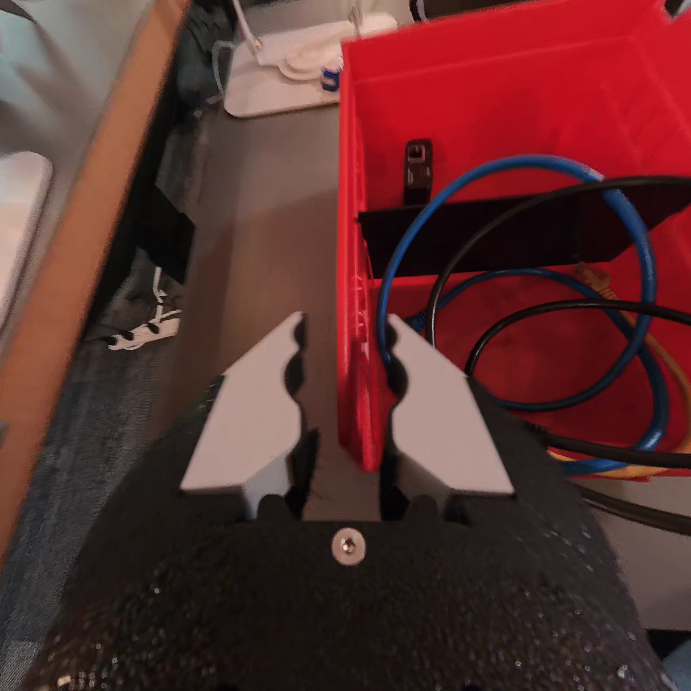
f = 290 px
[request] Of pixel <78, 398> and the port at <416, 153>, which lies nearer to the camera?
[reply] port at <416, 153>
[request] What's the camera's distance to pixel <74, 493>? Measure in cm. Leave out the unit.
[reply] 89.9
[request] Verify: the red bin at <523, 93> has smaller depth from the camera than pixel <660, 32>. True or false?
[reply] false
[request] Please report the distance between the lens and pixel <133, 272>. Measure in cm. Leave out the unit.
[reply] 114.6
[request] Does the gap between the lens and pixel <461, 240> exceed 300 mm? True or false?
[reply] false
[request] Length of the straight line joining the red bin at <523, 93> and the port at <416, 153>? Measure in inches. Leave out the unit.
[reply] 3.9
